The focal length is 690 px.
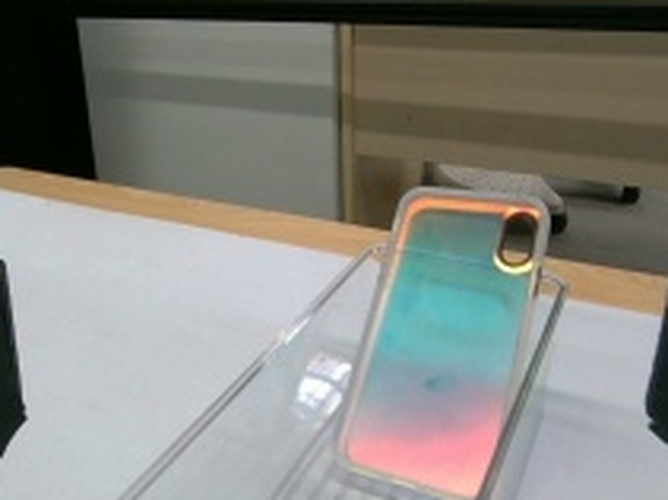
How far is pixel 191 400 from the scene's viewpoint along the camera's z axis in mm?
364

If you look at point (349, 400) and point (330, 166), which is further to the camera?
point (330, 166)

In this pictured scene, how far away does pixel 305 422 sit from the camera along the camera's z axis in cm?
33.8

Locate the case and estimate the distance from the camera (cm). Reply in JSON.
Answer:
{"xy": [441, 340], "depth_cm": 33.2}

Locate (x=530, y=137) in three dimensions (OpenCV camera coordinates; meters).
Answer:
(0.410, -0.237, 1.490)

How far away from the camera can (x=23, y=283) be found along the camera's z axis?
0.481 metres

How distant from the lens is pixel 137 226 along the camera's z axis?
57.1cm

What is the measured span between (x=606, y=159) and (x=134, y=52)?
1189 mm

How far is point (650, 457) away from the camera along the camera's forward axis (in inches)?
12.85

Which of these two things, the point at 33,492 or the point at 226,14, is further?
the point at 226,14

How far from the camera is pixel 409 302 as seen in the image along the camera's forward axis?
13.54 inches

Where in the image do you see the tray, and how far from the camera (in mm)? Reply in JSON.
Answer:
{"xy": [235, 495], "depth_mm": 276}

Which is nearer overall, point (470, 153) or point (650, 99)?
point (650, 99)

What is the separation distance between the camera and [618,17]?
1.033 meters

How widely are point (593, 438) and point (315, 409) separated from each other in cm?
13.3

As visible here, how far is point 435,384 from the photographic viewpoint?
1.058 ft

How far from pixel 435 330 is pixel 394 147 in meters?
1.330

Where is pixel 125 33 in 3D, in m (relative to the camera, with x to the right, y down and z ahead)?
(-0.558, -0.579, 1.782)

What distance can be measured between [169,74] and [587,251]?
3.960ft
